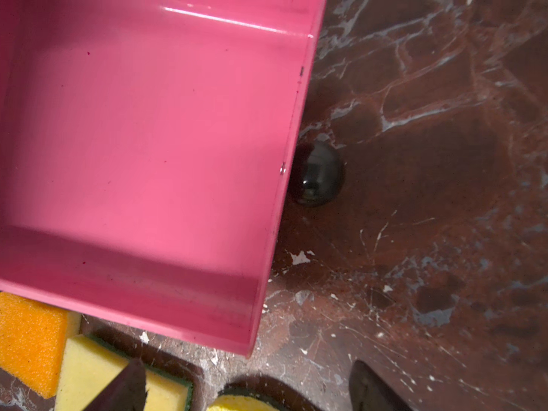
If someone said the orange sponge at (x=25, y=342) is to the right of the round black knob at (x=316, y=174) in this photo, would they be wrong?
yes
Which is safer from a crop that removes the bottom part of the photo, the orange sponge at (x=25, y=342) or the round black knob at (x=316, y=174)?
the round black knob
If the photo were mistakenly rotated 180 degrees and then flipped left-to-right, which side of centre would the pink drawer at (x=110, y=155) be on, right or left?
left
